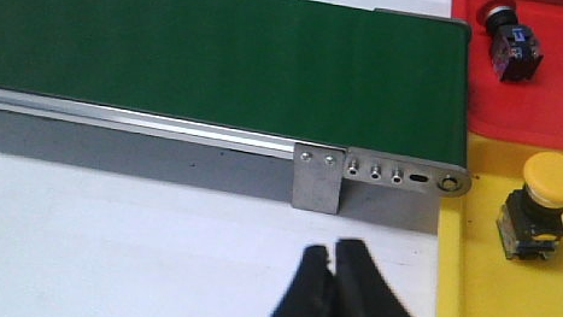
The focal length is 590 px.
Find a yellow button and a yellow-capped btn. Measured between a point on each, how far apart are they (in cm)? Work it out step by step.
Yellow button: pixel (556, 180), depth: about 35.7 cm
Yellow-capped btn: pixel (529, 222), depth: about 38.0 cm
Gap across the image: about 3.0 cm
Depth gap = 38.0 - 35.7 = 2.3 cm
Total distance = sqrt(gap across the image^2 + depth gap^2) = sqrt(3.0^2 + 2.3^2) = 3.8 cm
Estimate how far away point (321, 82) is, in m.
0.42
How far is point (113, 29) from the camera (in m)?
0.44
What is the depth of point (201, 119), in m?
0.39
